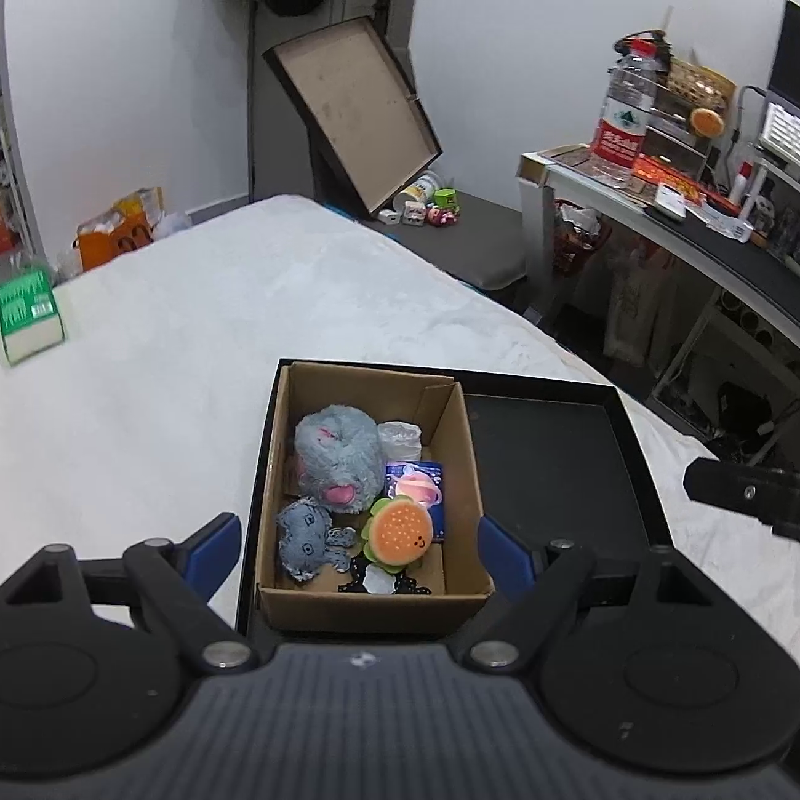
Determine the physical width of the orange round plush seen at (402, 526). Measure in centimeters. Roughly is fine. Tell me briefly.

The orange round plush seen at (402, 526): about 5 centimeters.

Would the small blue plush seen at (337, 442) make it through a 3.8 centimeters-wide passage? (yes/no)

No.

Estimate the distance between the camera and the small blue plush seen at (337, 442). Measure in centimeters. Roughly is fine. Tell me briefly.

Depth: 37 centimeters.

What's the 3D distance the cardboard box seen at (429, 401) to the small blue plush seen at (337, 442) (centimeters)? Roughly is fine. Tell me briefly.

Around 10 centimeters.

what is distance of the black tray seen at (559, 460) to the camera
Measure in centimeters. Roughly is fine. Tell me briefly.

I'd say 47 centimeters.

